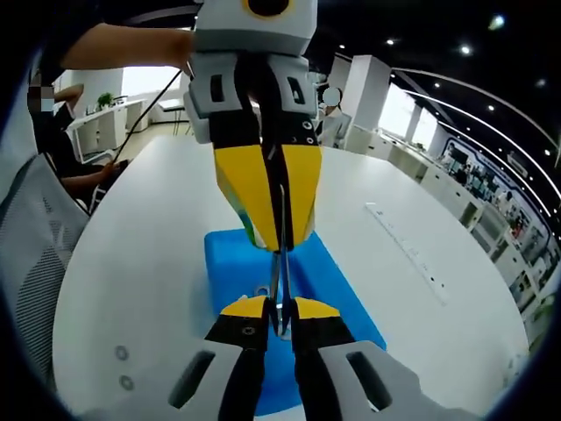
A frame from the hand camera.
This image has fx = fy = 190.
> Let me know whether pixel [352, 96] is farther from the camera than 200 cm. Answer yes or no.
Yes
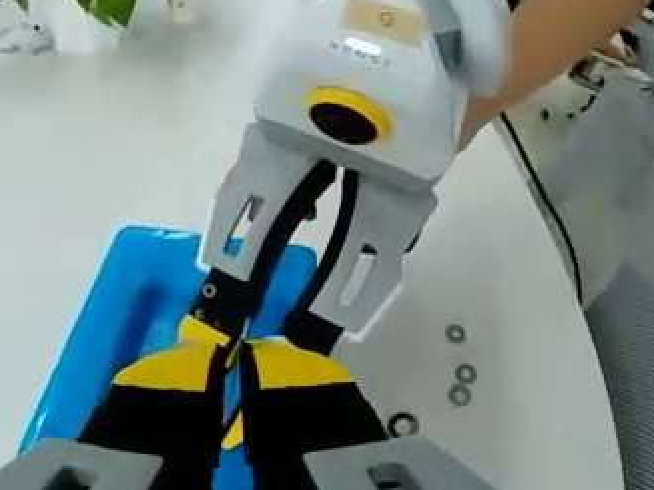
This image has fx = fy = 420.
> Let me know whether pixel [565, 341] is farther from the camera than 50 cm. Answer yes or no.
No
